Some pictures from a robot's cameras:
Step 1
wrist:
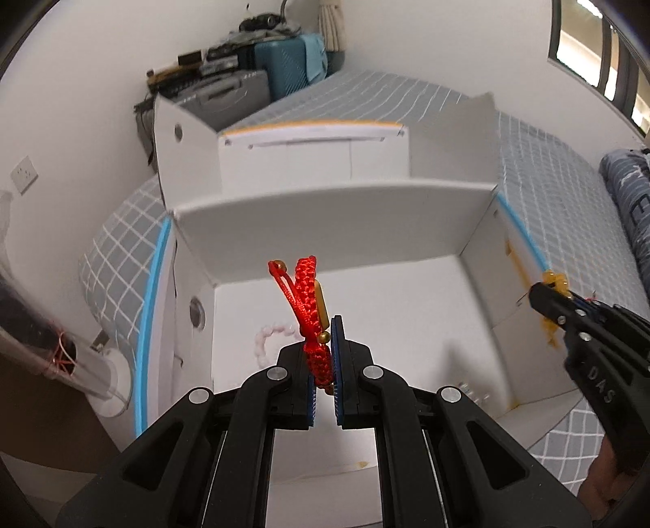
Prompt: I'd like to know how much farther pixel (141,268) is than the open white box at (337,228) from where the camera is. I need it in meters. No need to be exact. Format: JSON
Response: {"value_m": 0.06}

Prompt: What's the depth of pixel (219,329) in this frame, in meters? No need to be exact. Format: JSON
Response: {"value_m": 0.25}

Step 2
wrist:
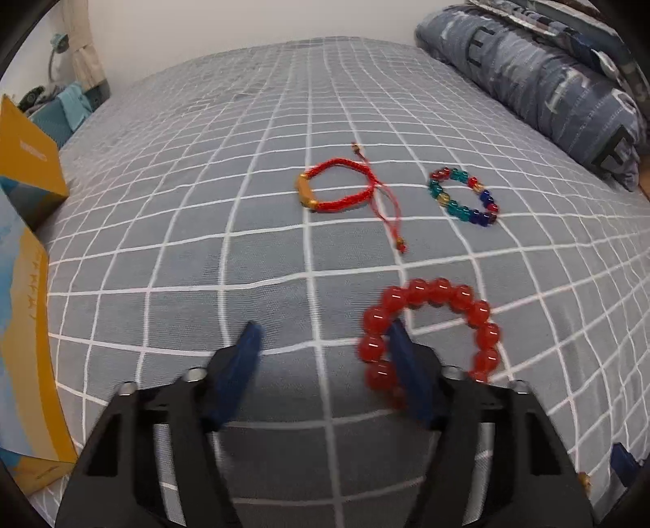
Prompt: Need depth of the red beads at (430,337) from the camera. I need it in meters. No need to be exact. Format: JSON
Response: {"value_m": 0.11}

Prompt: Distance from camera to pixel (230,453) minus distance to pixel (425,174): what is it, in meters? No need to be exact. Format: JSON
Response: {"value_m": -0.11}

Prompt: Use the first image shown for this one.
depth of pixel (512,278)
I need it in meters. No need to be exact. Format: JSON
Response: {"value_m": 0.21}

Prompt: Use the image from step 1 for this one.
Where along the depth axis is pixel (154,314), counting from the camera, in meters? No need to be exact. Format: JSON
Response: {"value_m": 0.14}

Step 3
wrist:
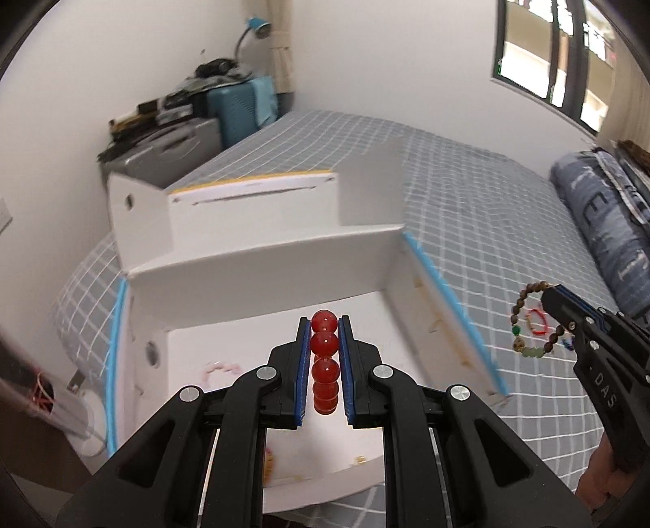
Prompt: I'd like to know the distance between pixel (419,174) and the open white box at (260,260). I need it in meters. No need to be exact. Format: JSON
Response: {"value_m": 0.70}

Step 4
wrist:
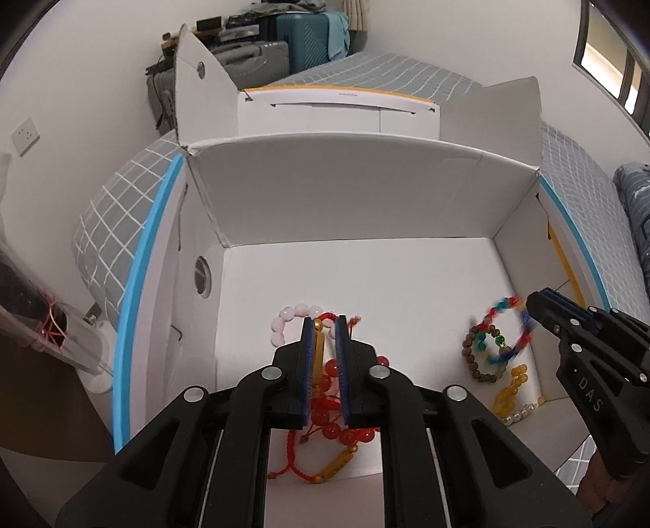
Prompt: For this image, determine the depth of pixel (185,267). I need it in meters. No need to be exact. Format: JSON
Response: {"value_m": 0.15}

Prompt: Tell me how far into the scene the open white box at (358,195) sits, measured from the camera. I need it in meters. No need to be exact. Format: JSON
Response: {"value_m": 0.20}

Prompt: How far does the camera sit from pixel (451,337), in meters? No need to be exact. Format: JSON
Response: {"value_m": 0.21}

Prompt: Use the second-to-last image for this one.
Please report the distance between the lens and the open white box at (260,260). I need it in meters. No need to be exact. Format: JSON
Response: {"value_m": 0.26}

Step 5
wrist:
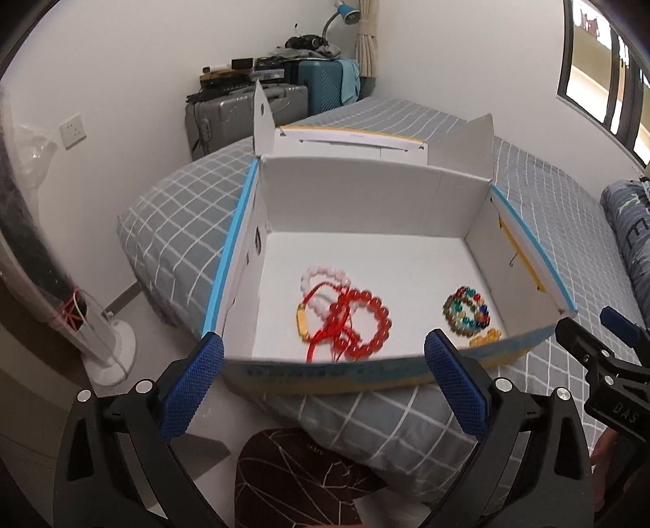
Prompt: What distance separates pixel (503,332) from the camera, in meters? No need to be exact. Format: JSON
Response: {"value_m": 0.27}

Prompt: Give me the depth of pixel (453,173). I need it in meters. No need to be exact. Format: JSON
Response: {"value_m": 0.29}

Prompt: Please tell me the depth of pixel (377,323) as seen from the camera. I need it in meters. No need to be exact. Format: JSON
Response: {"value_m": 0.27}

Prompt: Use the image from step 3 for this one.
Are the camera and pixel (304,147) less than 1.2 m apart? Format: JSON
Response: {"value": true}

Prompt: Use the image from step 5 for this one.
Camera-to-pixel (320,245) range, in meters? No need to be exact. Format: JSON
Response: {"value_m": 0.35}

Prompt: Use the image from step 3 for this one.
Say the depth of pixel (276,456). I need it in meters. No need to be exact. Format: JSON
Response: {"value_m": 0.21}

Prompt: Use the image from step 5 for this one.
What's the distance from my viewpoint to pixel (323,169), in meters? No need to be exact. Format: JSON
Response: {"value_m": 0.29}

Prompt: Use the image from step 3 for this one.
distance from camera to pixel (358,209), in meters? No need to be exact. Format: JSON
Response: {"value_m": 0.42}

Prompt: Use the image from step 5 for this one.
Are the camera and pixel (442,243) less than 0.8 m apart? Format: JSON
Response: {"value": true}

